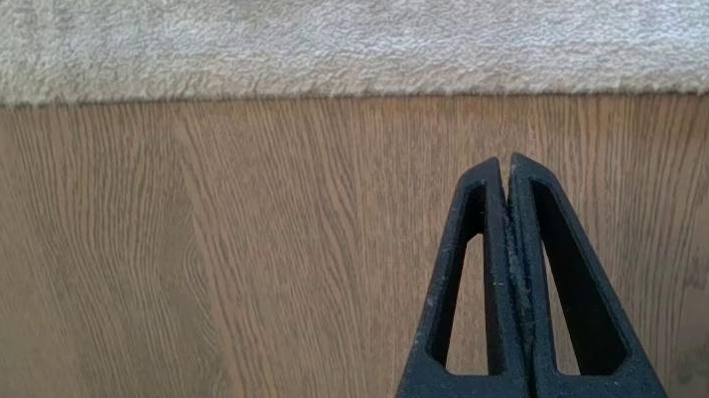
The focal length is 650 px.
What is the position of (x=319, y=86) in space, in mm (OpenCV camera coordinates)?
(-22, -76, 448)

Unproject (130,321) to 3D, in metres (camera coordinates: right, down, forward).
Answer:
(-0.184, 0.103, 0.572)

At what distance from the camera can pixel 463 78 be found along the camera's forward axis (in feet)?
1.40

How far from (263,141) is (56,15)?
154 mm

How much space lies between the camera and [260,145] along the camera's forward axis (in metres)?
0.48

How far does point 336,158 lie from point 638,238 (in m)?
0.23

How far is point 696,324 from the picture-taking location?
0.48 metres

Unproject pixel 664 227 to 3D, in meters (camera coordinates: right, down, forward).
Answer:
(0.232, 0.022, 0.455)

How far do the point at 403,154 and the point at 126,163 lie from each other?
20.7 centimetres

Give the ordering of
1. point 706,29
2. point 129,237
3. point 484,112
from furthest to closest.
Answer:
point 129,237, point 484,112, point 706,29

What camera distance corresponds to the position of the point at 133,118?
1.612ft

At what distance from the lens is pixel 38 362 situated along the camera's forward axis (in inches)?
23.91

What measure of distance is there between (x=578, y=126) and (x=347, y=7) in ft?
0.58

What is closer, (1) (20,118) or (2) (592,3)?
(2) (592,3)

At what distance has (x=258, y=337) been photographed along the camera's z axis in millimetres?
556

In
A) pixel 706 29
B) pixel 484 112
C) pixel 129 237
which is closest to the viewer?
pixel 706 29

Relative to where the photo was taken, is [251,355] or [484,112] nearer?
[484,112]

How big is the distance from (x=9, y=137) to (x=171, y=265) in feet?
0.48

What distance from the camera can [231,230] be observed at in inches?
20.36

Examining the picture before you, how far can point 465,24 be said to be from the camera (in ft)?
1.36

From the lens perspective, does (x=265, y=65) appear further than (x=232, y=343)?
No

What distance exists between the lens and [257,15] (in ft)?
1.43

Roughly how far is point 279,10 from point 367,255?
0.627 feet
